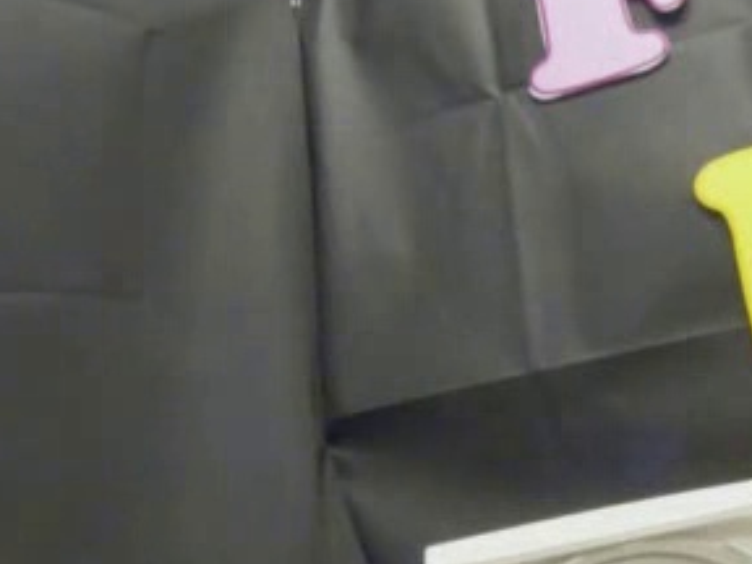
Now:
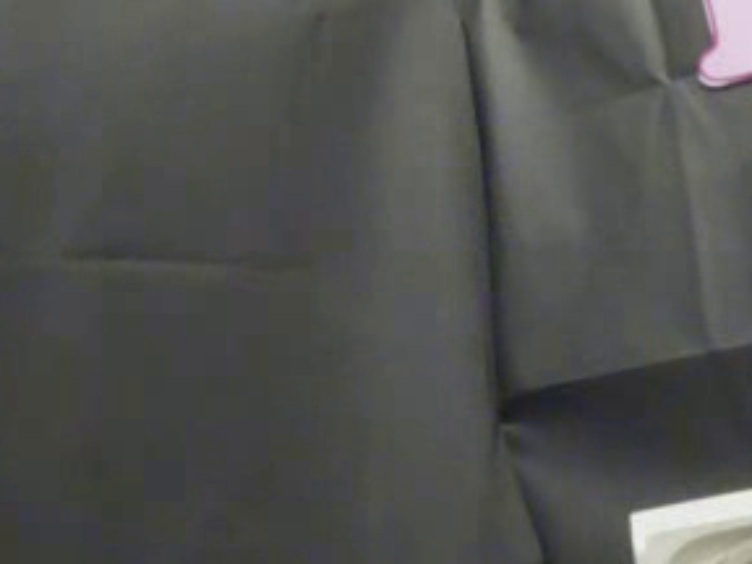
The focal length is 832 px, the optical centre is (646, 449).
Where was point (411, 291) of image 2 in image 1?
[235, 314]
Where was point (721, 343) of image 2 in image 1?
[544, 363]
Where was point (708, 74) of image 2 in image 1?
[539, 87]
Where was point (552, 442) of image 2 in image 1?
[379, 464]
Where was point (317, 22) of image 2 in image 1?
[152, 38]
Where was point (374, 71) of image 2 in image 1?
[206, 88]
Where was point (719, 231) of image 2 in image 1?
[541, 247]
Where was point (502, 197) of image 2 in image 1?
[330, 215]
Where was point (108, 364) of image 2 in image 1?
out of view
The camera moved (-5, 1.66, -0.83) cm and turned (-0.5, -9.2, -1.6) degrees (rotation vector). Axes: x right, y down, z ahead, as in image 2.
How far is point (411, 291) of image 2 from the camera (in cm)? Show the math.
Same point in image 1: (235, 314)
Lens distortion: too large to triangulate
Estimated depth ~ 102.4 cm
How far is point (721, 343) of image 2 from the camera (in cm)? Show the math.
Same point in image 1: (544, 363)
Lens distortion: too large to triangulate
Estimated depth ~ 98.5 cm
